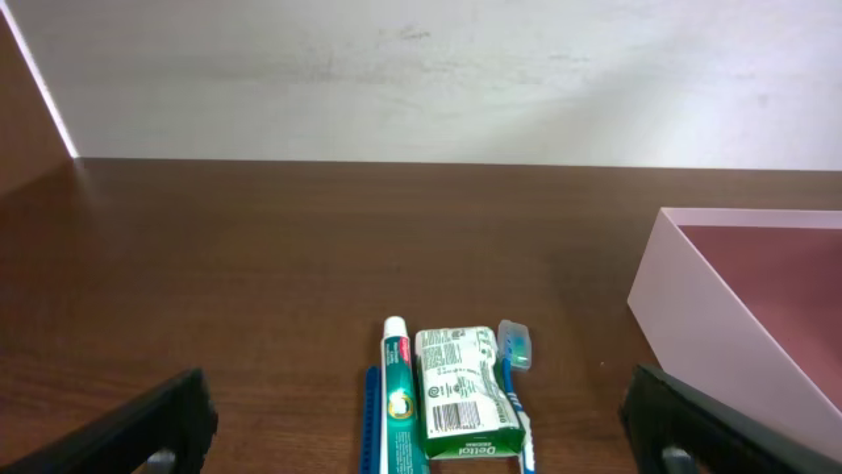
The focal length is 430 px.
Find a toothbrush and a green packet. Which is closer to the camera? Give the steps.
Toothbrush: pixel (513, 333), depth ≈ 32.0 cm
Green packet: pixel (471, 428), depth ≈ 23.4 cm
Comparison: 23.4 < 32.0
Answer: green packet
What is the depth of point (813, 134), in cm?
58.1
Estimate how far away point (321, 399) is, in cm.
28.7
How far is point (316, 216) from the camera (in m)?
0.49
